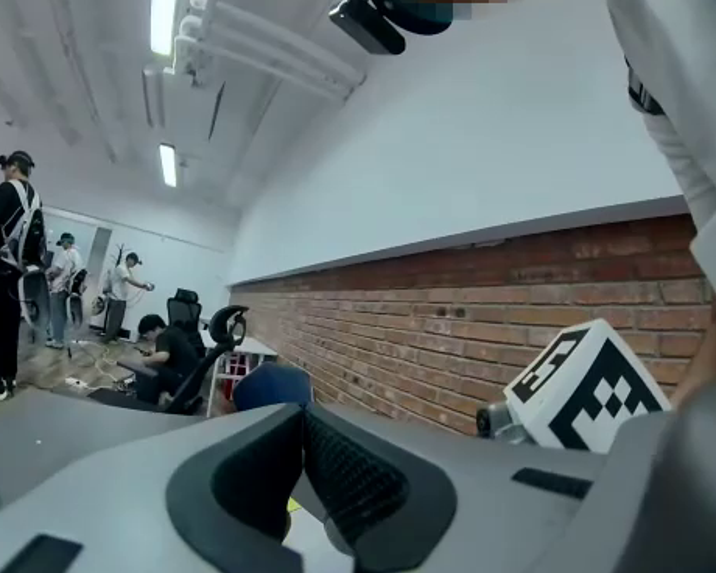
**Estimate depth: the point at <441, 156>. (Unit: inches)**
34.3

**Quick sanity check: the point at <122, 307> more than 70 in out from the camera? (yes/no)**
Yes

**How far away from the viewer does the point at <129, 316> sit in inches?**
126.5

**The point at <393, 371> is how far from the camera in inches?**
38.7

**Is the point at <245, 162> set back farther from the camera than the point at <270, 385>? (yes/no)**
Yes

**Could you work out the distance between the point at <245, 162> and the point at <129, 316> in inches?**
147.0

**What's the camera depth reading for the point at <262, 386> in inches?**
43.2

**Quick check: how far is the point at <270, 385> from the point at <122, 307> in inches?**
167.2

